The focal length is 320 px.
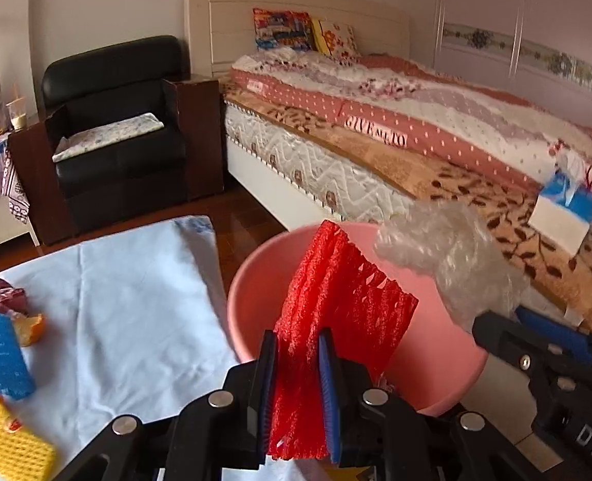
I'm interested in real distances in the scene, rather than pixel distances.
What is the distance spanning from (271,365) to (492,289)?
4.34 inches

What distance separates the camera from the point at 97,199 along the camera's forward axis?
1.115 m

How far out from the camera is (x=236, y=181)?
4.882 feet

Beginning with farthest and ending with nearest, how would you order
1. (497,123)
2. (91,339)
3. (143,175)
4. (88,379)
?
(143,175) → (497,123) → (91,339) → (88,379)

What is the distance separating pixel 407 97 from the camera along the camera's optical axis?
71.4 cm

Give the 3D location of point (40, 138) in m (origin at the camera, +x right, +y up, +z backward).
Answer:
(-0.966, 0.407, -0.867)

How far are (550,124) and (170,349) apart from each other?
872 millimetres

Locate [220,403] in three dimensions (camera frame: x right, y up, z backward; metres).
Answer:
(-0.020, -0.042, -0.072)

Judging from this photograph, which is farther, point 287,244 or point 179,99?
point 179,99

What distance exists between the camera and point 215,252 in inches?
14.19

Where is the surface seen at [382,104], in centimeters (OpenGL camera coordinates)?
(20.4, 32.5, -68.4)

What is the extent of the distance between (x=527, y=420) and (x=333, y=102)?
33.36 inches

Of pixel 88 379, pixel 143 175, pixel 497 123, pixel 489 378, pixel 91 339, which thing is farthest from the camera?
pixel 143 175

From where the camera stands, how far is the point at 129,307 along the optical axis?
0.911 ft

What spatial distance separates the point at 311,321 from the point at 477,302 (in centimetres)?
8.4

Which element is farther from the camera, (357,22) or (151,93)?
(357,22)

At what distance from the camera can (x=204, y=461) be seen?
52 millimetres

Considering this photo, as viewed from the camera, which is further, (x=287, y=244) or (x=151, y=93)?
(x=151, y=93)

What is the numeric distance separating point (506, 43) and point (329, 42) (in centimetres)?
160.6

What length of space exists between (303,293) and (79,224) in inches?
53.63

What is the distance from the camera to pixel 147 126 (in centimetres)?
116.6

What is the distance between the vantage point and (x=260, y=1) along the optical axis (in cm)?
149.8

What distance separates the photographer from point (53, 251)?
3.552 feet
